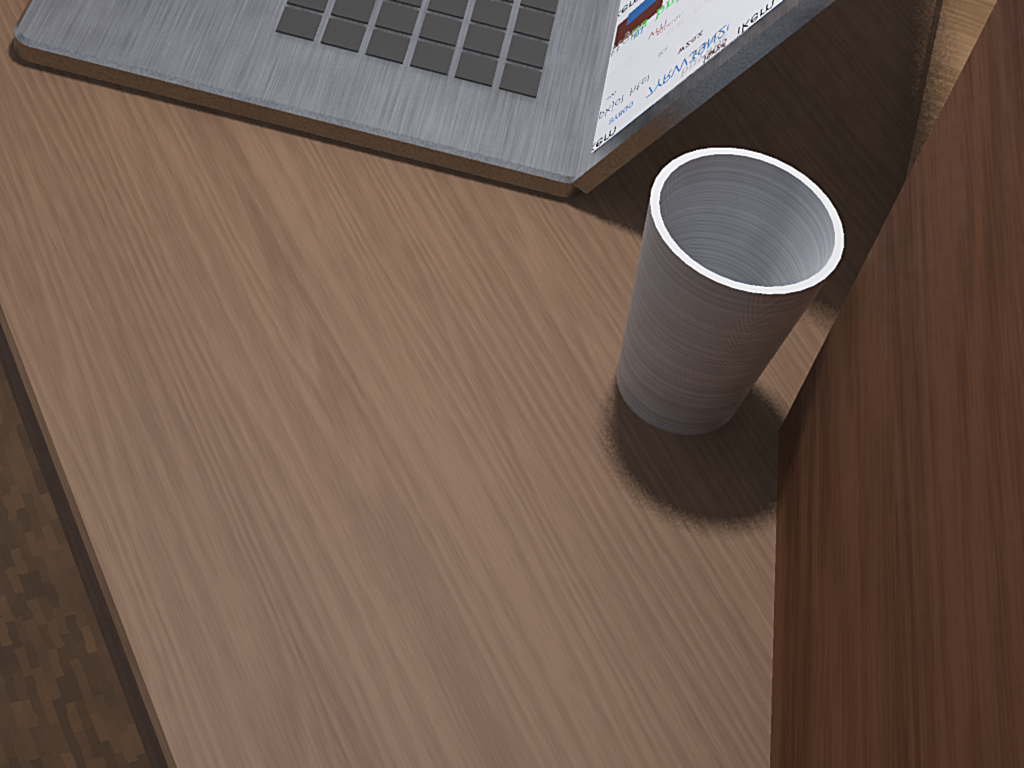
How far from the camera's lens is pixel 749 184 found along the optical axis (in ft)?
2.050

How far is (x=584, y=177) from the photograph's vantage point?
705mm

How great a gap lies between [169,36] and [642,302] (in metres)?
0.238

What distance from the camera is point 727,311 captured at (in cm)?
58.6

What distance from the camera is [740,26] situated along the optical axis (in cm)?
65.5

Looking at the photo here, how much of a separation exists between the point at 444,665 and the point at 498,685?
0.061 feet

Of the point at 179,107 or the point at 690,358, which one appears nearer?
the point at 690,358

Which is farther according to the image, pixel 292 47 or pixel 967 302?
pixel 292 47

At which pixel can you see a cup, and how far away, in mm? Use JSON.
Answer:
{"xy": [708, 316], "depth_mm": 591}

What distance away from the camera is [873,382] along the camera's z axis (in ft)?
1.796

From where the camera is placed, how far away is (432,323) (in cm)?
66.2

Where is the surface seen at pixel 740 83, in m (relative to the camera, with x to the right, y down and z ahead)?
(0.101, -0.133, 0.785)

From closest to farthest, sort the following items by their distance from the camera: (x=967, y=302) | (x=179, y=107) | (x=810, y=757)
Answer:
(x=967, y=302) → (x=810, y=757) → (x=179, y=107)

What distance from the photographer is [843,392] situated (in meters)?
0.581

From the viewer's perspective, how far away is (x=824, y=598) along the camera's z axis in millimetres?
550

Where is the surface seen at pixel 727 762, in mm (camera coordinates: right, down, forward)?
(69, 122, 570)

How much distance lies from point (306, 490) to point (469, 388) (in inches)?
3.04

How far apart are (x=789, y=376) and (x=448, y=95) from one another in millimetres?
182
